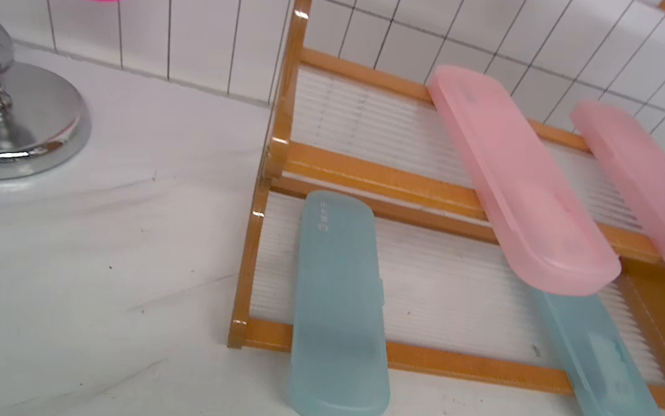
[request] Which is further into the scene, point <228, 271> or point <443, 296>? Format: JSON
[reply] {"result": "point <443, 296>"}
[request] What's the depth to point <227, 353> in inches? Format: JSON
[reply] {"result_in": 12.5}
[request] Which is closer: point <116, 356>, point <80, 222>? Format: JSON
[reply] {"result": "point <116, 356>"}
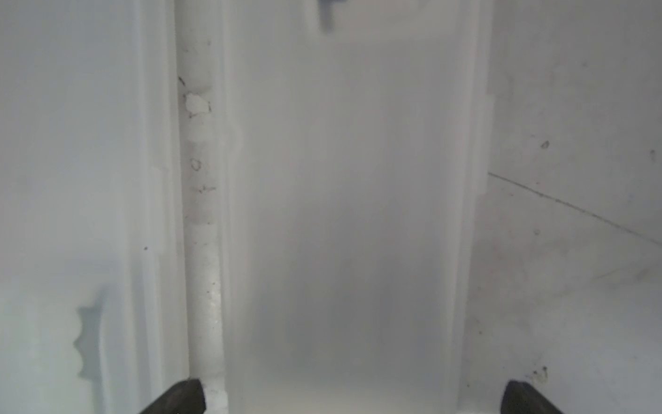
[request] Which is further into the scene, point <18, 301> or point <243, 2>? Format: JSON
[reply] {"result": "point <18, 301>"}
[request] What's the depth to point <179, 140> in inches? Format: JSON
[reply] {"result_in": 4.3}
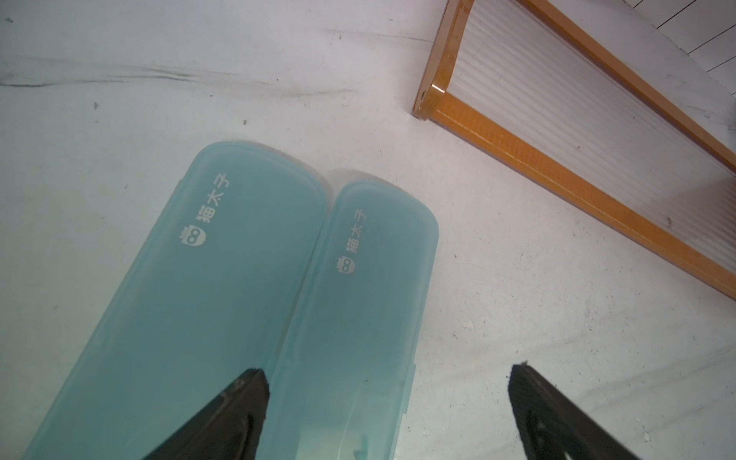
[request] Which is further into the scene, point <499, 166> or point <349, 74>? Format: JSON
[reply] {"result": "point <499, 166>"}
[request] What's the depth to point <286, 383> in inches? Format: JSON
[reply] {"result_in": 5.1}
